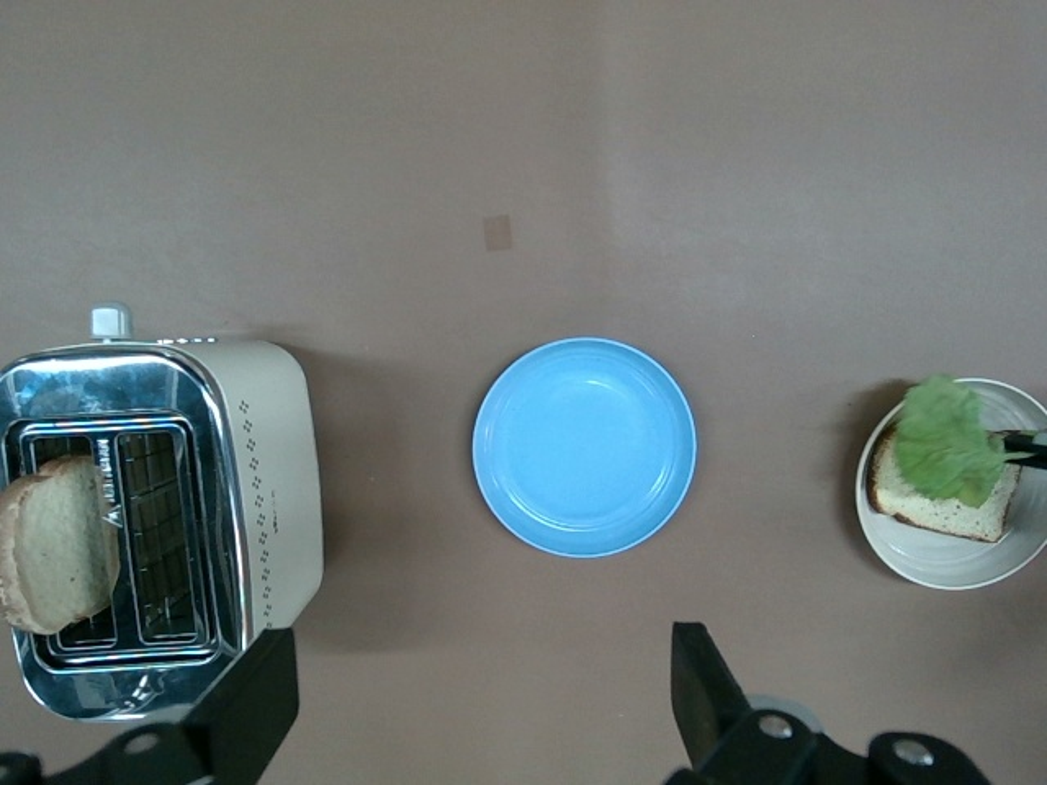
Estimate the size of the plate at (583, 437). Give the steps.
True size ~ 20.0 cm
Opposite edges: (505, 526), (663, 368)
Apparent size = sqrt((663 - 505)**2 + (526 - 368)**2) = 223 px
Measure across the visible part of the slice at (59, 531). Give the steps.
True size ~ 10.5 cm
Opposite edges: (59, 458), (59, 630)
Apparent size = 630 - 458 = 172 px
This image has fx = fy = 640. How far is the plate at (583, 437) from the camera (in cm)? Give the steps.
Distance = focal length * true size / apparent size = 640 * 20.0 / 223 = 57.4 cm
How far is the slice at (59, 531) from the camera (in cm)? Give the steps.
Distance = focal length * true size / apparent size = 640 * 10.5 / 172 = 39.1 cm
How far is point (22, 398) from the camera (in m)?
0.39
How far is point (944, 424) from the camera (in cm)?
54.4
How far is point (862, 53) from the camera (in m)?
0.55
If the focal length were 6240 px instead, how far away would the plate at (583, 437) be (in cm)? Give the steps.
Distance = focal length * true size / apparent size = 6240 * 20.0 / 223 = 559.6 cm
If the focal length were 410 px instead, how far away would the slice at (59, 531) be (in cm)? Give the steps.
Distance = focal length * true size / apparent size = 410 * 10.5 / 172 = 25.0 cm
